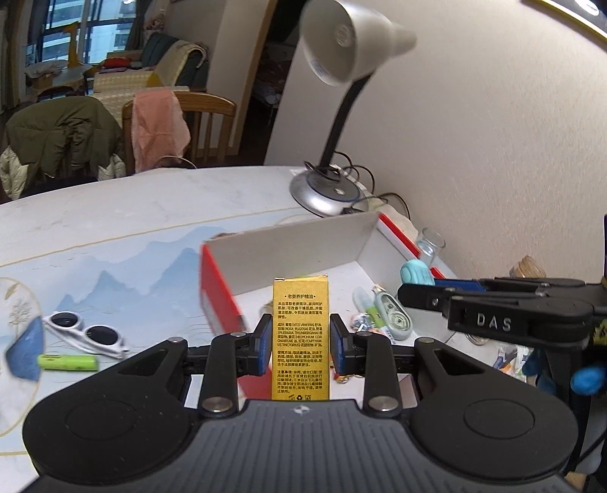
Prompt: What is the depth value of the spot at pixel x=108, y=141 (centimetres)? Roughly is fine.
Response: 85

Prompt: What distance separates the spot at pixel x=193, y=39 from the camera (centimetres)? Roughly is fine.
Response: 177

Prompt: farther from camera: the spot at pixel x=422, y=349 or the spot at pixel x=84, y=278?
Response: spot at pixel x=84, y=278

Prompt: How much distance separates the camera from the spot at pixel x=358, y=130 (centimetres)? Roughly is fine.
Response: 78

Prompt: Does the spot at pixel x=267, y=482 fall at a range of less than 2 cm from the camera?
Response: no

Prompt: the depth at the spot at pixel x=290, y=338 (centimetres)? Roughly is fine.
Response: 14

